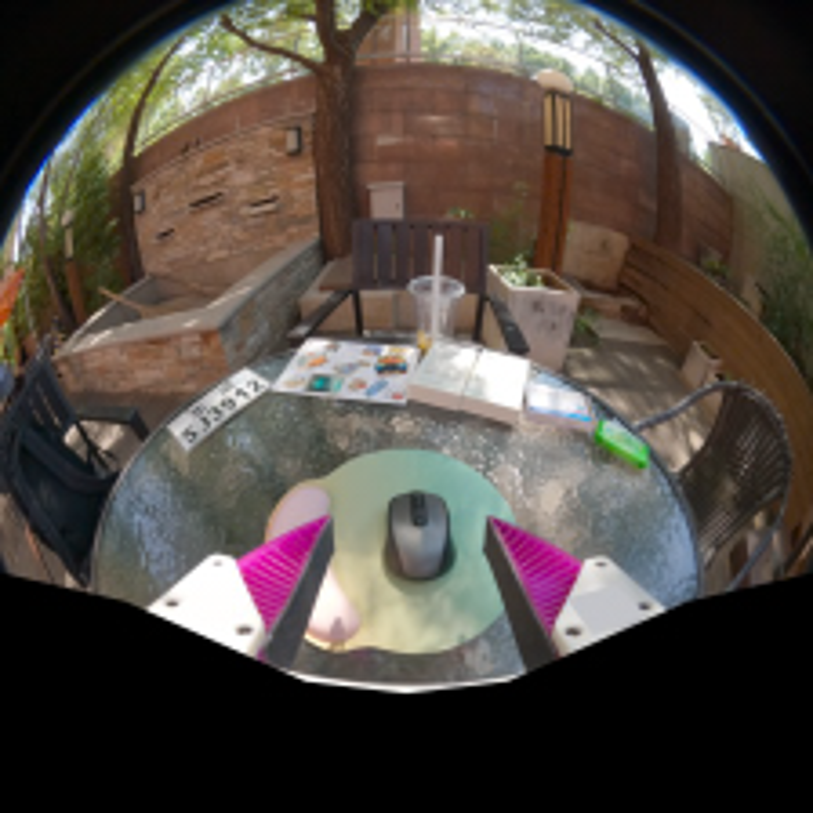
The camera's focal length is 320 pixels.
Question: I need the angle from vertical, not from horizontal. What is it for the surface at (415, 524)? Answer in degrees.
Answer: 76°

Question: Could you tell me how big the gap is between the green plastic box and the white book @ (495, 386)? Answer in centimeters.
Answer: 11 centimeters

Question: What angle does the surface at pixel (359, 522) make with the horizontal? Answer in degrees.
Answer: 2°

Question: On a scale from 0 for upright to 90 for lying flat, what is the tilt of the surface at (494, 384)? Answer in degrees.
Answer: 89°

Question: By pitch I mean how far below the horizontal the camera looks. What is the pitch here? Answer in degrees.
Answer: 41°

